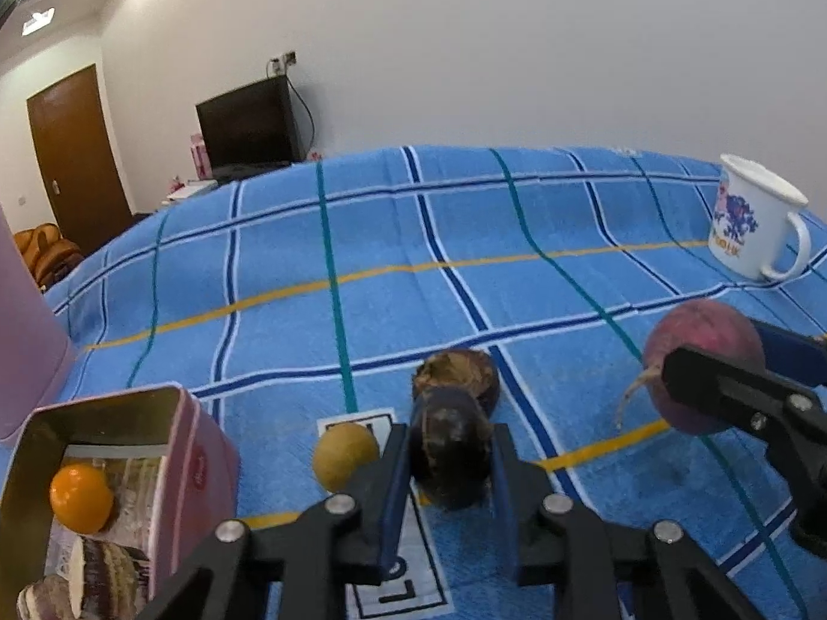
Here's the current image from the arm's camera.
1. Which side should I shove the blue checked cloth at (548,261) from, right or left, so it slides out of the frame across the more distant side edge?
right
2. Which half of the picture (left or right) would you mask so that the part of the blue checked cloth at (548,261) disappears?
right
3. If a cord tied at the lens exactly reached the dark brown fruit at (468,369), would it be too short for the dark wrinkled fruit at (451,429)?
no
